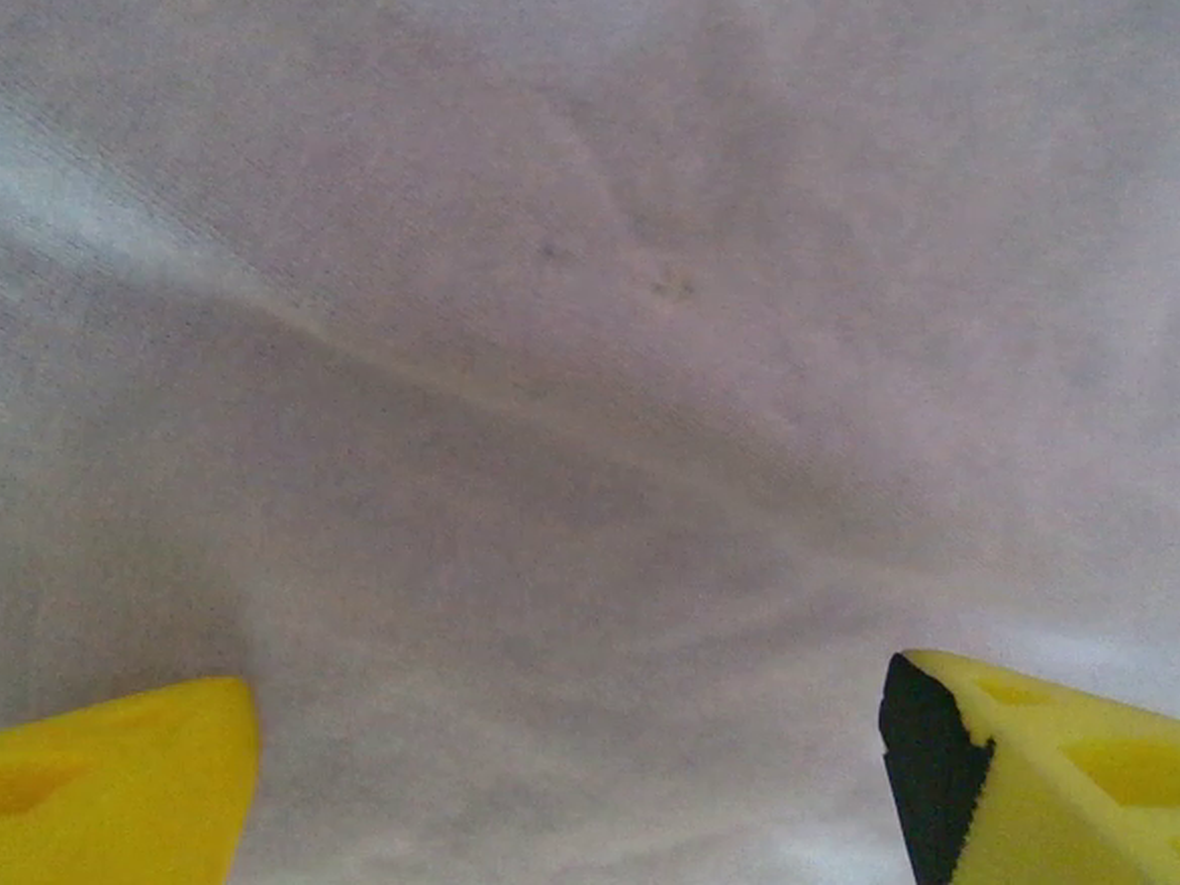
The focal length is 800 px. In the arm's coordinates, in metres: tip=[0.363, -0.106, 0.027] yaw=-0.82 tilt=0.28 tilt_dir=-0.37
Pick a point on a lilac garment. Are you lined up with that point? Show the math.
Lilac garment: at (532, 340)
Where the gripper would land: (543, 637)
Offset right in the picture: about 0.001 m
Offset up in the picture: about 0.040 m
Picture right, in the arm's axes = (cos(yaw), sin(yaw)) = (cos(-0.82), sin(-0.82)) = (0.682, -0.731)
Picture up, in the arm's axes = (-sin(yaw), cos(yaw)) = (0.731, 0.682)
Move = offset right * picture right + offset up * picture up = 0.001 * (0.682, -0.731) + 0.040 * (0.731, 0.682) = (0.030, 0.027) m
Target = tip + move = (0.363, -0.106) + (0.030, 0.027) = (0.393, -0.079) m
Length of the move = sqrt(0.030^2 + 0.027^2) = 0.040 m
Lined up (within 0.02 m)? 0.040 >= 0.02, so no
